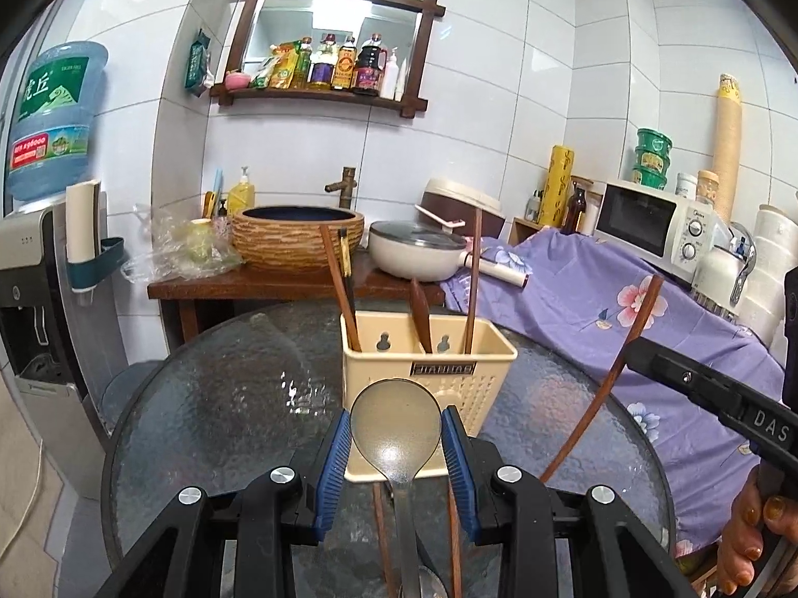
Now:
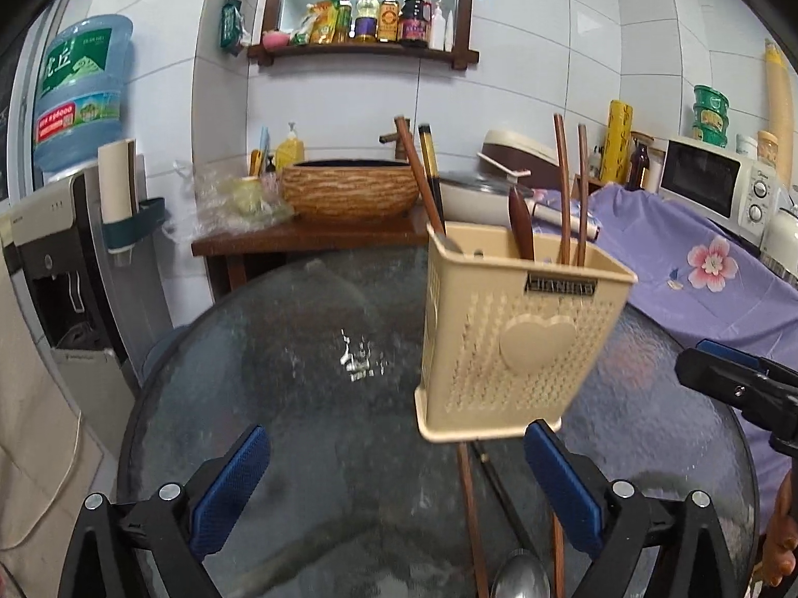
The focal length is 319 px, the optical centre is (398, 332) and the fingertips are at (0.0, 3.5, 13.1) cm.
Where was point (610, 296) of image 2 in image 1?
[491, 372]
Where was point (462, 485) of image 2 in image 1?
[375, 516]
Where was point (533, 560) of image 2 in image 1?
[431, 574]
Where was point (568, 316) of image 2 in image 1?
[452, 389]
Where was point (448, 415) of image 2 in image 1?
[362, 463]
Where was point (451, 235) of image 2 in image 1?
[360, 323]
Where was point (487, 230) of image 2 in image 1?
[391, 316]
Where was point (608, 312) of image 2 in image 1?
[490, 383]
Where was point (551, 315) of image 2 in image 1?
[436, 389]
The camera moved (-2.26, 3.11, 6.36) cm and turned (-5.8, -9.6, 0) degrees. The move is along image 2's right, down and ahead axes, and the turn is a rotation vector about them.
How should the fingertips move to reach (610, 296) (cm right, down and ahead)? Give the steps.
Same point in image 1: (491, 372)
Lens distortion: too large to triangulate
Estimated depth ≈ 17.5 cm
Right of the camera ≈ 14.0 cm
Down from the camera ≈ -2.4 cm
From the fingertips = (right, down, depth) - fingertips = (14.0, -2.4, 17.5) - (0.0, 3.5, 13.1) = (14.0, -5.9, 4.4) cm
Between the fingers? no
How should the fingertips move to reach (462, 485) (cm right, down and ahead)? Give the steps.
Same point in image 1: (375, 516)
Lens distortion: too large to triangulate
Estimated depth ≈ 21.4 cm
Right of the camera ≈ 4.7 cm
Down from the camera ≈ 11.3 cm
From the fingertips = (right, down, depth) - fingertips = (4.7, 11.3, 21.4) - (0.0, 3.5, 13.1) = (4.7, 7.8, 8.3) cm
Between the fingers? no
